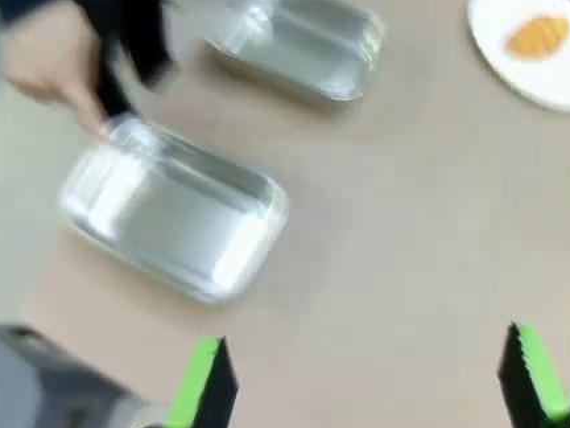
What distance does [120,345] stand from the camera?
0.43m

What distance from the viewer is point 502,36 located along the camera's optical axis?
0.57 metres

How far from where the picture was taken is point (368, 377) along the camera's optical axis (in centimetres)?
42.9

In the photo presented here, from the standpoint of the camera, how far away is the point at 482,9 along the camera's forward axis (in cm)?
57.5

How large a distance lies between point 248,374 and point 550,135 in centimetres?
45.0

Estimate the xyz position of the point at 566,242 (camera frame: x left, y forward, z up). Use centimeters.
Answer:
(-31.9, 47.9, -3.2)

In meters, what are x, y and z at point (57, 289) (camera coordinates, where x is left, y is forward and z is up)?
(0.231, 0.445, -0.075)

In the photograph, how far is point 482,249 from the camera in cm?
47.4

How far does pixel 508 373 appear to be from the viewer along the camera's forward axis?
11.9 cm

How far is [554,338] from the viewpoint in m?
0.44

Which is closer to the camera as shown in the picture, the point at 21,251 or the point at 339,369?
the point at 339,369

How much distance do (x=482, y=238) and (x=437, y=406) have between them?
182 millimetres

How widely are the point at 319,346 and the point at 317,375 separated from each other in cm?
2.8

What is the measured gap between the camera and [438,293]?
457mm

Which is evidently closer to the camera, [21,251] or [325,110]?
[325,110]

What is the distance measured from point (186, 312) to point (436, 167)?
0.992 ft

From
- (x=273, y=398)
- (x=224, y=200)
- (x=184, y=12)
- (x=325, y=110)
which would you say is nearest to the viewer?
(x=273, y=398)

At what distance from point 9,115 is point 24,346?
3.295 feet

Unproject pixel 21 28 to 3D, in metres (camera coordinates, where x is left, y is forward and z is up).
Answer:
(0.259, 0.393, 0.177)

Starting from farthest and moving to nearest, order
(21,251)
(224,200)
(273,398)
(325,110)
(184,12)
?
(184,12) → (21,251) → (325,110) → (224,200) → (273,398)

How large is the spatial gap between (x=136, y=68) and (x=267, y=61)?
0.95 m

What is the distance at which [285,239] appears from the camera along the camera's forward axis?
471 mm

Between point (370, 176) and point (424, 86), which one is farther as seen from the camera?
point (424, 86)
